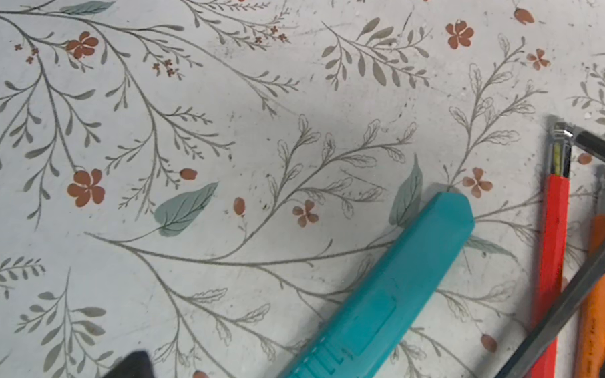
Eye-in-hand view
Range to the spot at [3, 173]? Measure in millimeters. 256mm
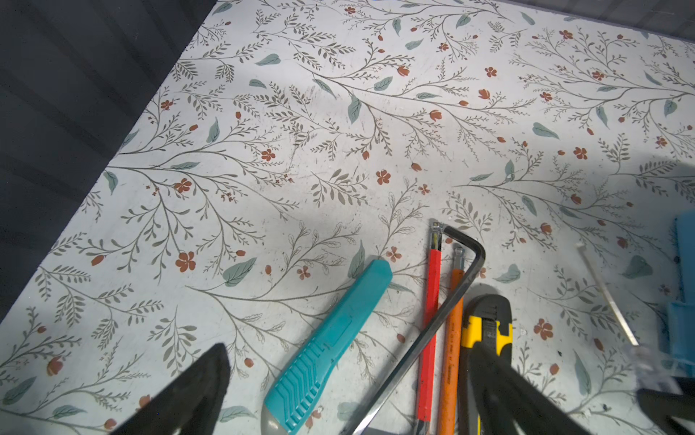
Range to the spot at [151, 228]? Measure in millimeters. 238mm
